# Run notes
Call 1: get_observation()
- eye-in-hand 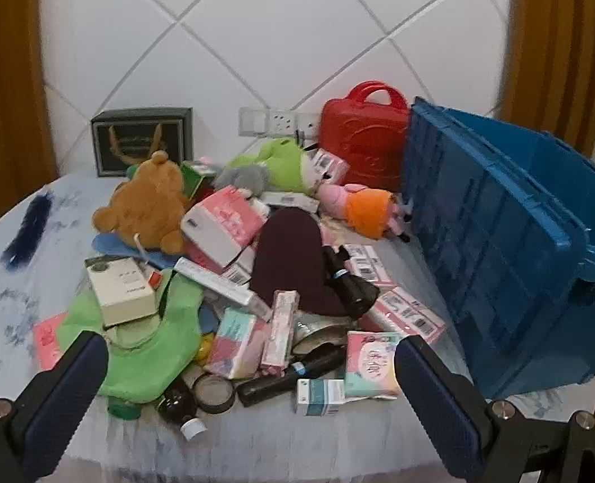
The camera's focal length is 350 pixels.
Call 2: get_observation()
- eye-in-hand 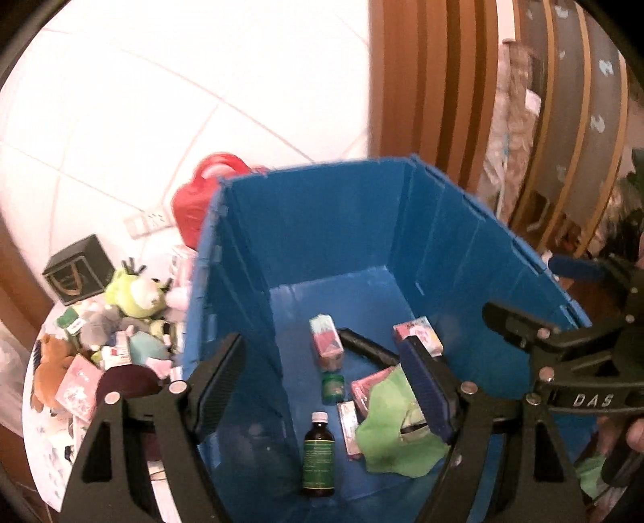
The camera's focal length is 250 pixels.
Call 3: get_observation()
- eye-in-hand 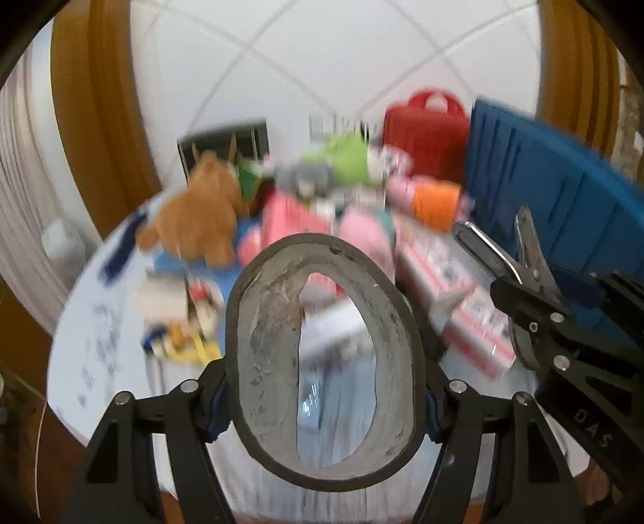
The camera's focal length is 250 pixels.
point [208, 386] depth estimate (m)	0.080
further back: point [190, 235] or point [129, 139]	point [129, 139]
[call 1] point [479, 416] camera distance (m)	0.069
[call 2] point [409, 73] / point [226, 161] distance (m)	0.578
